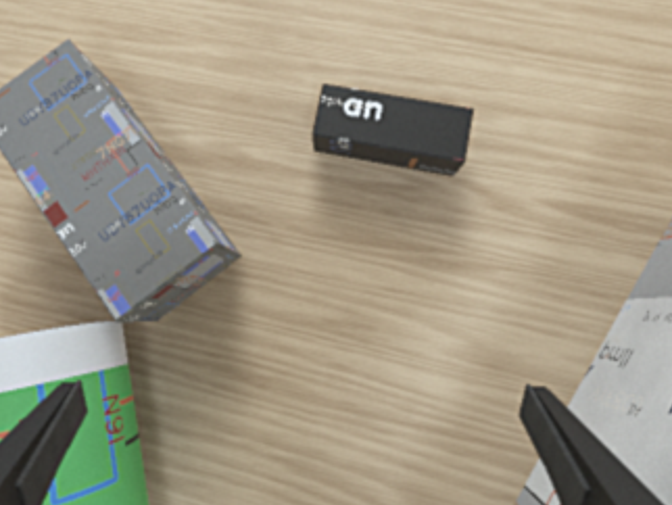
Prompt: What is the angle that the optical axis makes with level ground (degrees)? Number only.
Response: 83

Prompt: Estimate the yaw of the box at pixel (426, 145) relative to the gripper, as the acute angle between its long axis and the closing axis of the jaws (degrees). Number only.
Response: 11

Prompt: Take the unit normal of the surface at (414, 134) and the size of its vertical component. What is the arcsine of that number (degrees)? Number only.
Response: 90

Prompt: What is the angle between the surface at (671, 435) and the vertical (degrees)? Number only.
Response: 0

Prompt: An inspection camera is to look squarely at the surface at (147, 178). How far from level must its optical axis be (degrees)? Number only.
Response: 90

